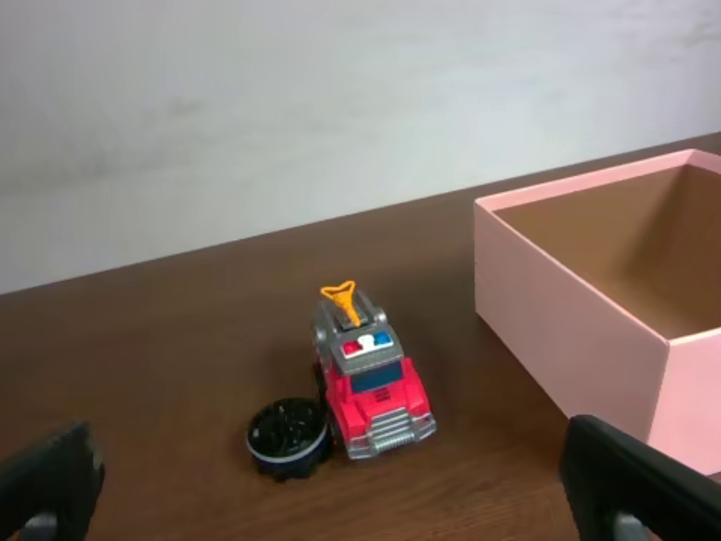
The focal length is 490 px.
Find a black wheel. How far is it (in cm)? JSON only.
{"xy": [289, 433], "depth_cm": 30.5}
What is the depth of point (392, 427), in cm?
28.7
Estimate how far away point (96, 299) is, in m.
0.546
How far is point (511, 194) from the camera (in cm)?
36.5
